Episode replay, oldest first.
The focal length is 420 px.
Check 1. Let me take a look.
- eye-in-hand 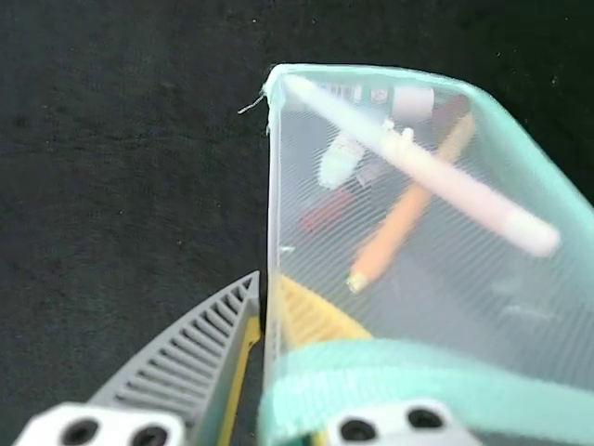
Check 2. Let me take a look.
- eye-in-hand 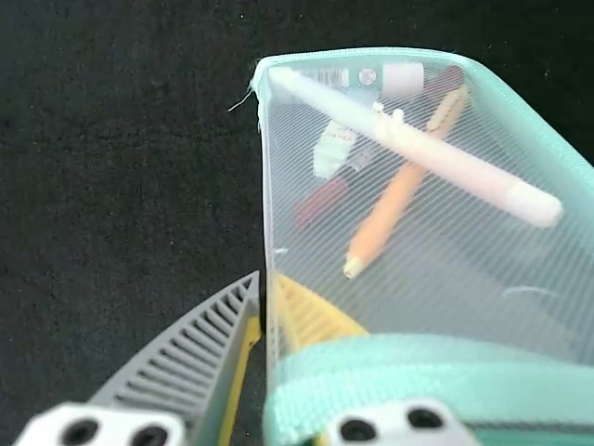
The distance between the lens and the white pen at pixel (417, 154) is 19.0 cm.
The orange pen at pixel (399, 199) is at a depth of 19.6 cm.
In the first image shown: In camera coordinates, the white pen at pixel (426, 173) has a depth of 22.4 cm.
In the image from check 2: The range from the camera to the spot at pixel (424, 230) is 19.3 cm.
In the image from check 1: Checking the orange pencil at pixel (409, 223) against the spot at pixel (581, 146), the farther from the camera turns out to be the spot at pixel (581, 146).
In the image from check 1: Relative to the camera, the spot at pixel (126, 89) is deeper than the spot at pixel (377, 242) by 8.2 cm.
